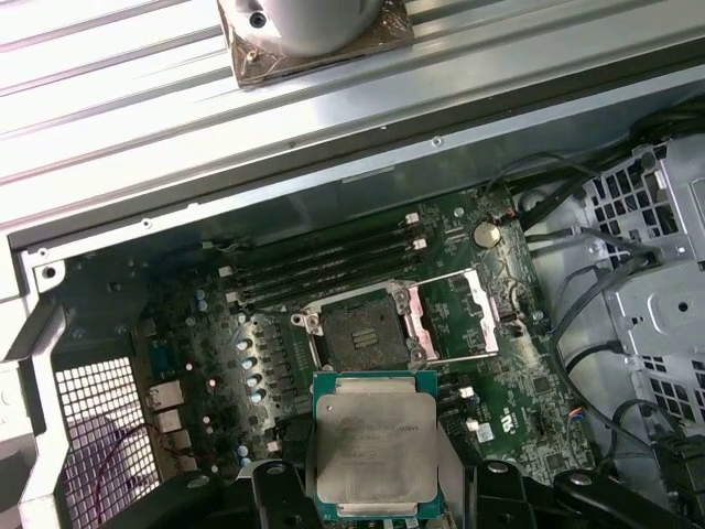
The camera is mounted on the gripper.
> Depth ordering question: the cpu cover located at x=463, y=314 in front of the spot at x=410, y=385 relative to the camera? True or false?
False
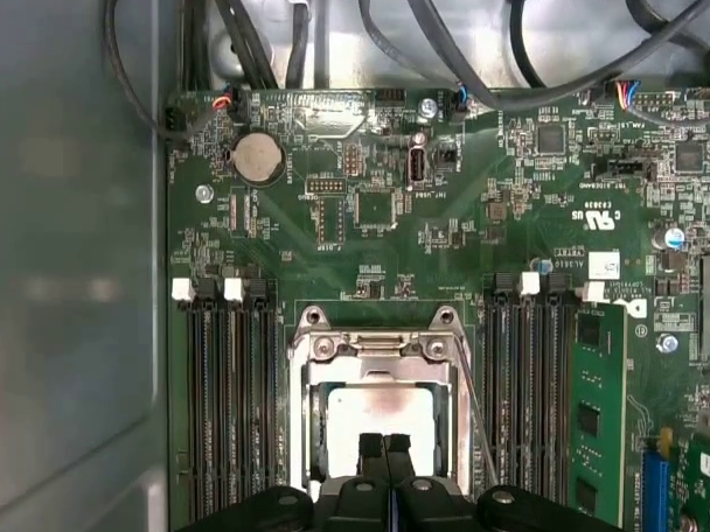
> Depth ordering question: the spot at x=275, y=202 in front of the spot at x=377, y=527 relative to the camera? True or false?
False
